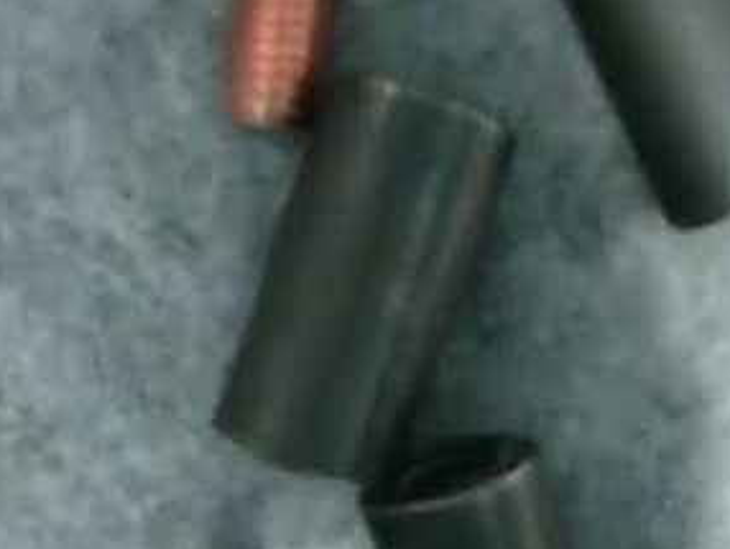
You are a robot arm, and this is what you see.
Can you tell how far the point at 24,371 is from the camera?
10 centimetres
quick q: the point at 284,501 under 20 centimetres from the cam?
yes
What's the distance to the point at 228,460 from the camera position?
11 centimetres
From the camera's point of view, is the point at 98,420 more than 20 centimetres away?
no
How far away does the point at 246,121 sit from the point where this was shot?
10 centimetres
